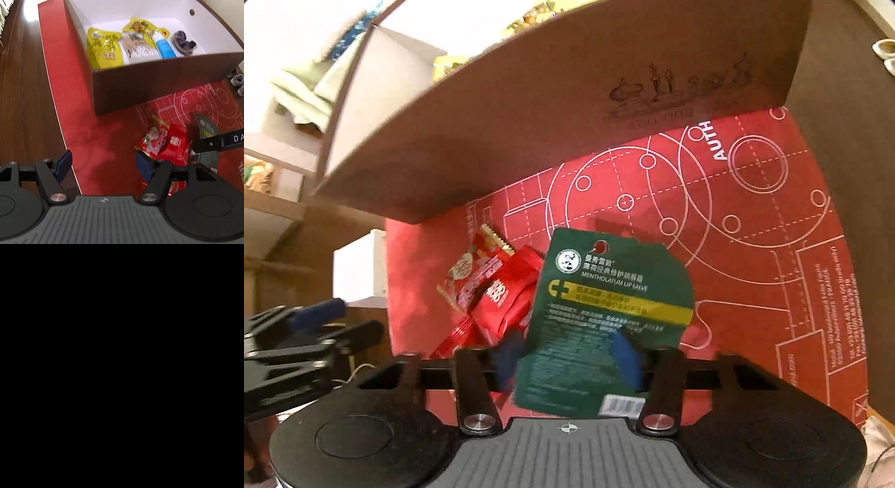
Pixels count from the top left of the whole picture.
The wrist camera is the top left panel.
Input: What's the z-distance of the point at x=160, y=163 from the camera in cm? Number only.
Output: 10.1
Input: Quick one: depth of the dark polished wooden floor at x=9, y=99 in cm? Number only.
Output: 88.9
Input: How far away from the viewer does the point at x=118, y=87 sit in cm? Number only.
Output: 18.9
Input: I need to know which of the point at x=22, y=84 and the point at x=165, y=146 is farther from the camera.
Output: point at x=22, y=84
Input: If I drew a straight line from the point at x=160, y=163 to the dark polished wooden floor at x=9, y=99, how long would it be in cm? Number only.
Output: 115.5
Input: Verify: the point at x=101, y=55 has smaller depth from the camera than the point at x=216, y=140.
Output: No.
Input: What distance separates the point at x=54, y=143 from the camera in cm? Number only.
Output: 85.0
